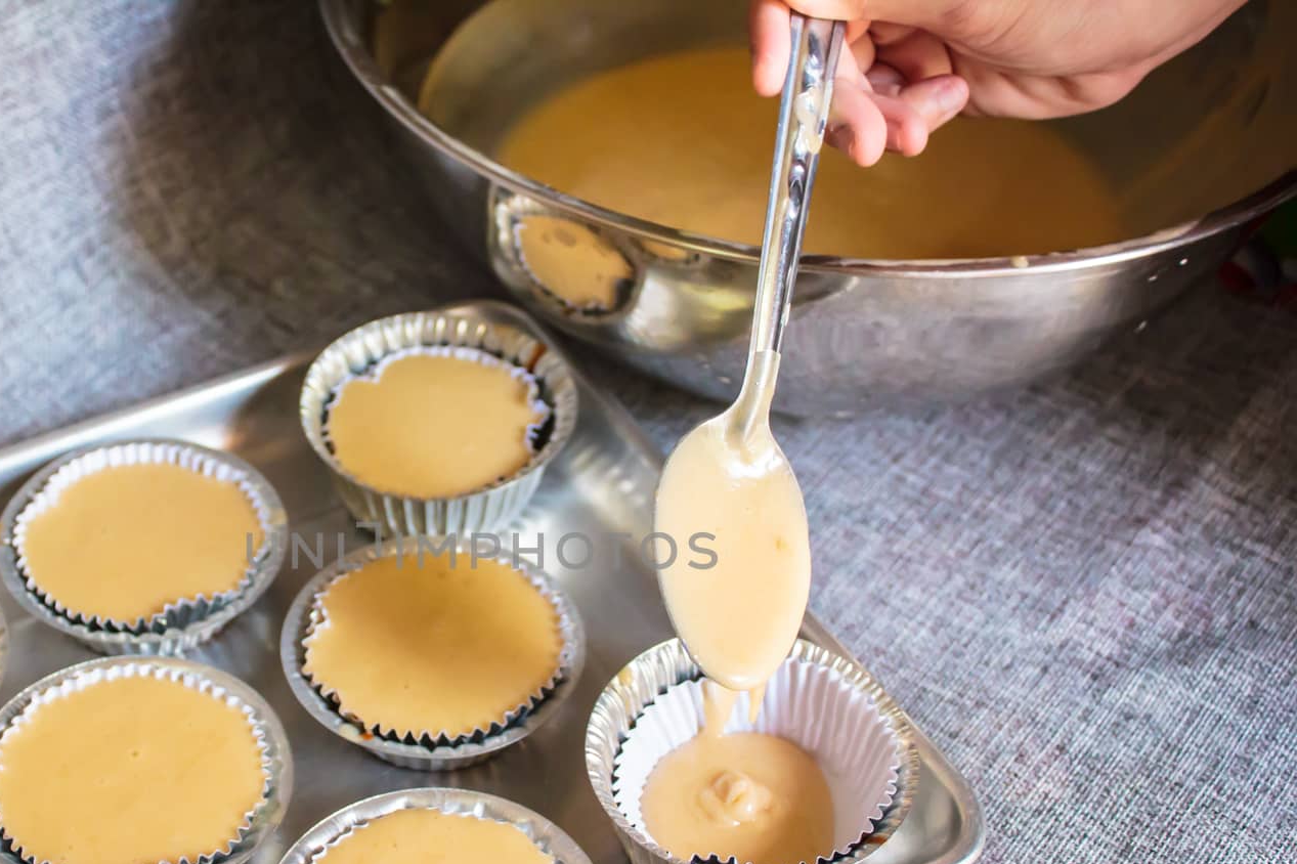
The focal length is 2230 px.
> distance camera the spoon handle near 789,202
I need it in inches. Roughly is fine. Leave out the unit.
19
> Find the depth of point 1292,395. I need it in inches. Roughly is fine. Leave out the unit.
25
> Which one is closer up, point 897,835 or point 822,473?
point 897,835
> What distance is point 231,122 from the camera at, in inches? Roughly is fine. Leave out the unit.
27
> Distance from point 822,473 to the spoon handle near 789,202, in inches? Roughly is fine. Leave out the unit.
6
